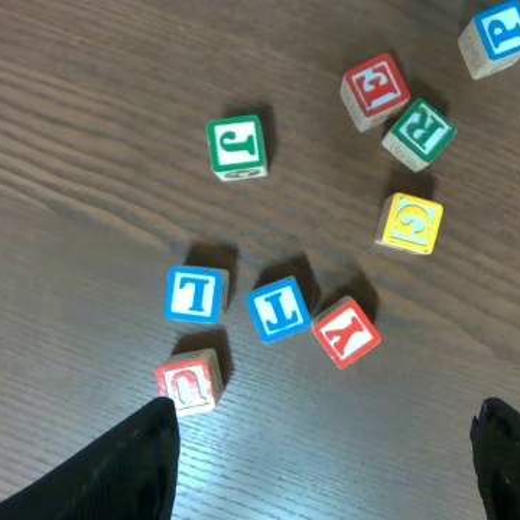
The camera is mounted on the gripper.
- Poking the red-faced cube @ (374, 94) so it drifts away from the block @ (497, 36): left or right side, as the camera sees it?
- Right
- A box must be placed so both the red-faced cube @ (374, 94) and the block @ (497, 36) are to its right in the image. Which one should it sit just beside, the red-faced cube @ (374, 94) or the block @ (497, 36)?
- The red-faced cube
